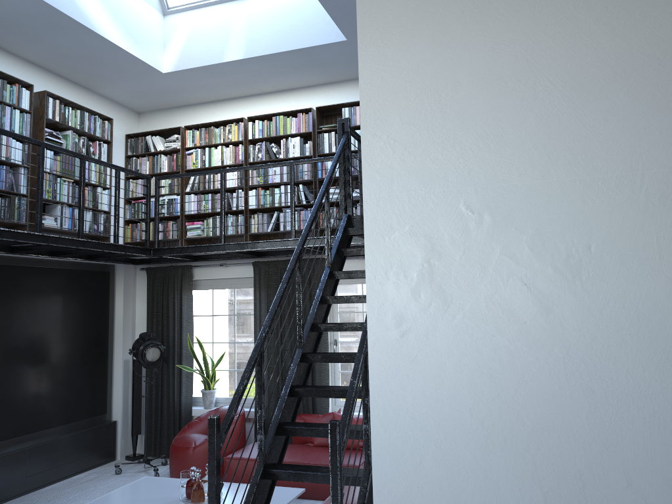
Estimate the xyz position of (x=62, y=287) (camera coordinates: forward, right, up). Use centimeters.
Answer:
(666, -314, -67)

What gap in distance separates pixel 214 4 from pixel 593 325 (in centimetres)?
601

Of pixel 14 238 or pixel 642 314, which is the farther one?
pixel 14 238

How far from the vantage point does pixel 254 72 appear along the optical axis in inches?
266

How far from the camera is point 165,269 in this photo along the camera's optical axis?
7489mm

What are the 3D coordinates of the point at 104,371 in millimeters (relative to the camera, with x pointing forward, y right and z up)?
(7220, -2872, -1768)

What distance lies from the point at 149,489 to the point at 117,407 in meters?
2.38

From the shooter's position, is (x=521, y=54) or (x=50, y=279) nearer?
(x=521, y=54)

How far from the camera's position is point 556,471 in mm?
1676

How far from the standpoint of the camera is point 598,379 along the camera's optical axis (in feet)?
5.47

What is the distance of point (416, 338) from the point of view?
1.85 meters

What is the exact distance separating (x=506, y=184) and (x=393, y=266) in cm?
44

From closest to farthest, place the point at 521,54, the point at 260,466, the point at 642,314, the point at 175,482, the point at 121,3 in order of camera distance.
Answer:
1. the point at 642,314
2. the point at 521,54
3. the point at 260,466
4. the point at 175,482
5. the point at 121,3

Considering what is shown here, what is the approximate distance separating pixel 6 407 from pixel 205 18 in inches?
182

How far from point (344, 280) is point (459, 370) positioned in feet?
16.8

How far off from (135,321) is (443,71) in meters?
6.70

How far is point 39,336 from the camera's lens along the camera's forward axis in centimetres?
632

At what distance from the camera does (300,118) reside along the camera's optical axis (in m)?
6.93

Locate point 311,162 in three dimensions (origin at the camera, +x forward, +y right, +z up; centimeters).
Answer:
(608, -26, 69)

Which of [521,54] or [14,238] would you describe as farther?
[14,238]

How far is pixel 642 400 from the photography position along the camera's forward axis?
1.63 meters

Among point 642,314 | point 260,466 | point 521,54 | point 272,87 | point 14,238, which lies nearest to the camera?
point 642,314

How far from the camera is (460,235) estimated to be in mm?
1842
